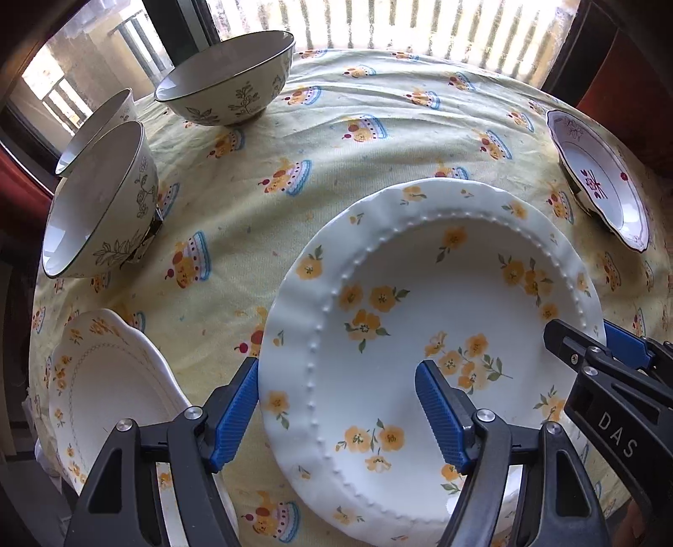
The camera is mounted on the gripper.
Input: What's the camera depth reading for the spot at x=183, y=186? Roughly is fine.
Output: 17 centimeters.
Input: distance camera the spot at x=321, y=238
Roughly is fine.
Output: 11 centimeters.
Input: The spot at x=309, y=75 and the spot at x=197, y=241: which of them is farther from the lens?
Output: The spot at x=309, y=75.
Input: Is the spot at x=327, y=420 out past 22 centimeters from the camera? Answer yes or no.
Output: No.
Input: Along the viewing direction, how far away is the spot at x=279, y=332? Roughly is fine.
Output: 11 centimeters.
